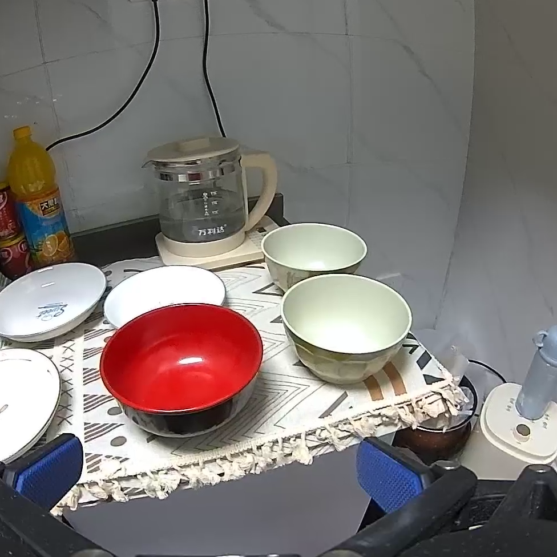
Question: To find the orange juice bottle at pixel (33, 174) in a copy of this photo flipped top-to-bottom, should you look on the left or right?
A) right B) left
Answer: B

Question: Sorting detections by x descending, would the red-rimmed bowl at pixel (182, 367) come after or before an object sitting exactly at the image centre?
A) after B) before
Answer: A

